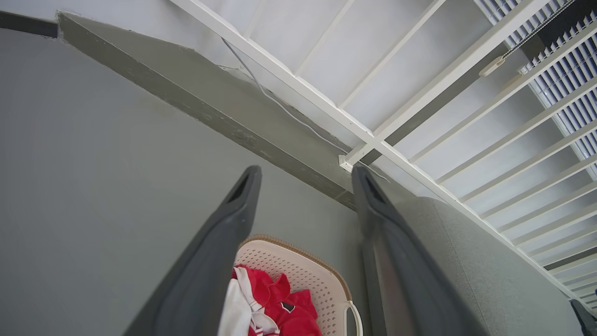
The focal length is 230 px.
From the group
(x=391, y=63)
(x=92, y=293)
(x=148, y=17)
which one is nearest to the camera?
(x=92, y=293)

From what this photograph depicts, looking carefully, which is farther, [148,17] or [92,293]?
[148,17]

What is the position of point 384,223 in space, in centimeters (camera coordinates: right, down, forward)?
(2.7, 2.0, 7.1)

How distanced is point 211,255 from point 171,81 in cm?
72.5

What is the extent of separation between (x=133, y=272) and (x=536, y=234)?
175.2 centimetres

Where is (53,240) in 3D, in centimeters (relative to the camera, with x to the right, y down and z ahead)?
(-40.6, 13.3, 35.6)

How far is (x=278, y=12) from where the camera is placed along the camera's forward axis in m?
0.846

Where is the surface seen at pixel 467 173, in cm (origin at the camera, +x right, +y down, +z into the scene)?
(79.2, 5.9, 104.6)

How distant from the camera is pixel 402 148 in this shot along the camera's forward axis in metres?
1.131

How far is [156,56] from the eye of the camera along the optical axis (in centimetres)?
67.9

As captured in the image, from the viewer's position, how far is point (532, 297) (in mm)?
512

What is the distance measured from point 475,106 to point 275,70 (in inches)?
34.29

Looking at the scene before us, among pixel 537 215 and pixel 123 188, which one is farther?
pixel 537 215

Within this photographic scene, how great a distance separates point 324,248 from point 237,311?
36.9cm

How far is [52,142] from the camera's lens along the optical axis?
0.440 metres

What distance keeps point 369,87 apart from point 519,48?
51.4cm

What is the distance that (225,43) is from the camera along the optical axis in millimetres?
838

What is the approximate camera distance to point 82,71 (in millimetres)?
575

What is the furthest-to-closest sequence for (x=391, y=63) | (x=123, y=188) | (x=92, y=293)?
(x=391, y=63) > (x=123, y=188) > (x=92, y=293)

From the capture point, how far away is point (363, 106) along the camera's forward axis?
1065 millimetres

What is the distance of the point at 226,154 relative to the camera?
0.712 meters

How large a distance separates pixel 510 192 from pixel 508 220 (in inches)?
8.37

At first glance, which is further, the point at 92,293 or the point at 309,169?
the point at 309,169
